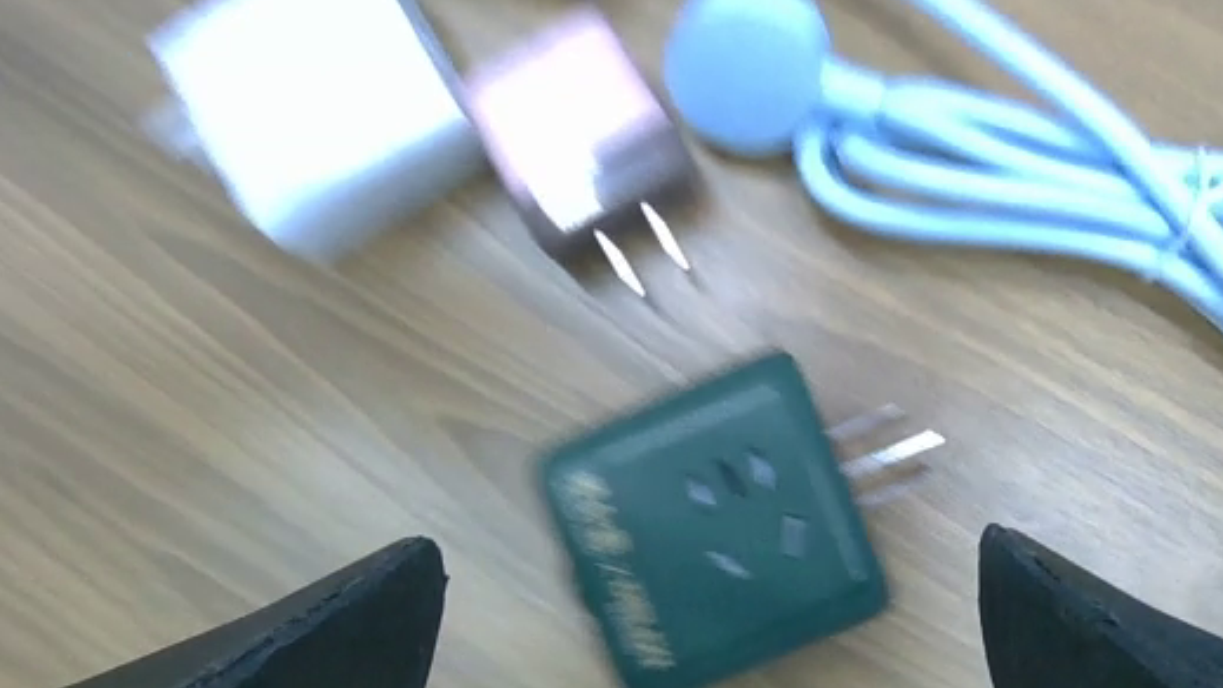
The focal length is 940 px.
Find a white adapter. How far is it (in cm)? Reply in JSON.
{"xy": [307, 74], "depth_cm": 21.6}
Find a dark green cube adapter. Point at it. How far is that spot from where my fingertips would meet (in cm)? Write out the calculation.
Where the fingertips would meet: at (707, 556), depth: about 14.9 cm
Dark green cube adapter: at (705, 517), depth: about 17.7 cm
Forward = object depth - fingertip depth = 17.7 - 14.9 = 2.8 cm
Right of the fingertips: about -0.1 cm
Down from the fingertips: about -0.4 cm
Total distance = sqrt(forward^2 + right^2 + down^2) = sqrt(2.8^2 + (-0.1)^2 + (-0.4)^2) = 2.8 cm
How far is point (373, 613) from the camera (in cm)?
12.4
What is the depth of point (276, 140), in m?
0.216
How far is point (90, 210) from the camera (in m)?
0.252
